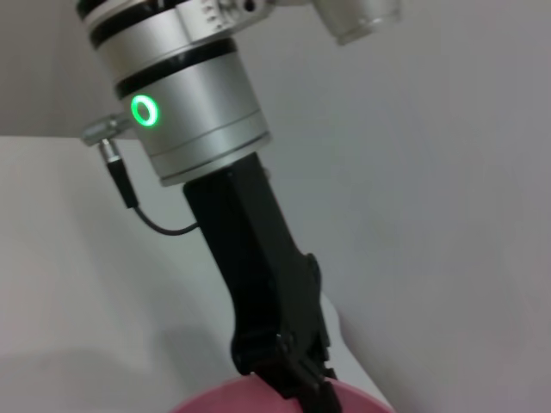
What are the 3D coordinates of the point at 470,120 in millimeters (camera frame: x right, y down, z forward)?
(165, -76, 457)

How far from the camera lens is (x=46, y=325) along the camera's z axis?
1.413 ft

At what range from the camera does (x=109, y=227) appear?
0.552 meters

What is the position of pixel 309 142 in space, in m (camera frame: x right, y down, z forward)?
(0.032, -0.076, 0.601)

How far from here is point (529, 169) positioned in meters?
0.425

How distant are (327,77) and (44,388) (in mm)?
401

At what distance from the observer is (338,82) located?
1.840 ft

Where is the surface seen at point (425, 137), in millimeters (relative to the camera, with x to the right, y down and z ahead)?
(136, -67, 494)

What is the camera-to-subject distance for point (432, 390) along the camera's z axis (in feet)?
1.648

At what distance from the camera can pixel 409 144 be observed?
1.666ft

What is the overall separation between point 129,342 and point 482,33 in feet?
1.287

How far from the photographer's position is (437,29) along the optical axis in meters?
0.466

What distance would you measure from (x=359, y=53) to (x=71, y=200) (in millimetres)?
343

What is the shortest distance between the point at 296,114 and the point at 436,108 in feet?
0.591

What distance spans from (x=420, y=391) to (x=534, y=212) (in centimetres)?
20.5

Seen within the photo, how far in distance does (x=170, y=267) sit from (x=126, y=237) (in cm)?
5.8

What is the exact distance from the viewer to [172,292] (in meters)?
0.504

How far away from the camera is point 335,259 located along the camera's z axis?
1.915 feet
